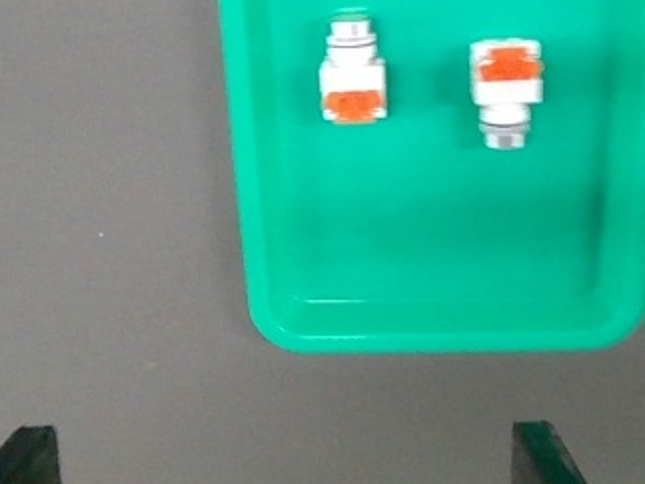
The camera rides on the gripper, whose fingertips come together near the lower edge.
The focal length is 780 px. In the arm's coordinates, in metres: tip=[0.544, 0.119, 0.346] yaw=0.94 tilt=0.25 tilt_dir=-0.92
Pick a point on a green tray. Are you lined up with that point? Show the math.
Green tray: pixel (396, 235)
Where the gripper would land: (358, 112)
Error right in the image ≈ 0.023 m
Error up in the image ≈ -0.093 m
Image right, in the arm's axes = (cos(yaw), sin(yaw)) = (cos(0.94), sin(0.94)) = (0.590, 0.808)
Image up, in the arm's axes = (-sin(yaw), cos(yaw)) = (-0.808, 0.590)
Move = error right × image right + error up × image up = 0.023 × (0.590, 0.808) + (-0.093) × (-0.808, 0.590) = (0.089, -0.036) m
New position = tip + move = (0.544, 0.119) + (0.089, -0.036) = (0.633, 0.083) m
Distance to move = √(0.089² + (-0.036)²) = 0.096 m
Lined up (within 0.02 m)? 0.096 ≥ 0.02, so no
